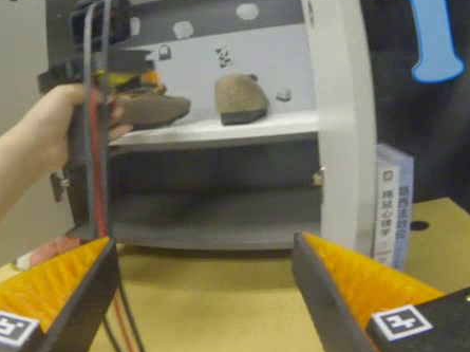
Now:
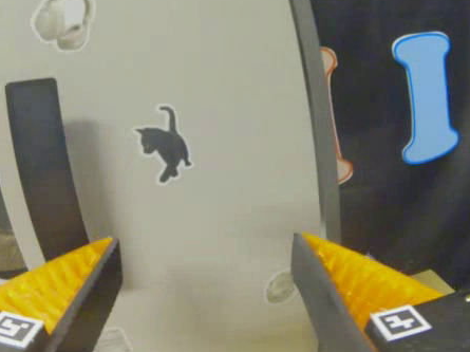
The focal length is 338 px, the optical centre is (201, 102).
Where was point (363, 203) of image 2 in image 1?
[381, 115]
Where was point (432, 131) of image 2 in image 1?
[438, 57]
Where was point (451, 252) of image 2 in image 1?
[465, 180]
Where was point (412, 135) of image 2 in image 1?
[420, 58]
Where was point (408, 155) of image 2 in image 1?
[417, 74]
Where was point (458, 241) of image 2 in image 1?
out of view
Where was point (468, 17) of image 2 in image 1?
out of view
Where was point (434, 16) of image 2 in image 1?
out of view
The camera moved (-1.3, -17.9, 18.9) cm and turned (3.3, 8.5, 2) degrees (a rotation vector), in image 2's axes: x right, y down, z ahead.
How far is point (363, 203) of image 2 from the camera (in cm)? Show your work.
In image 1: (381, 115)
Lens distortion: too large to triangulate
Depth by eye: about 65.3 cm
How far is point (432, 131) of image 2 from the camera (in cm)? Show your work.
In image 1: (438, 57)
Lens distortion: too large to triangulate
Depth by eye: about 62.8 cm
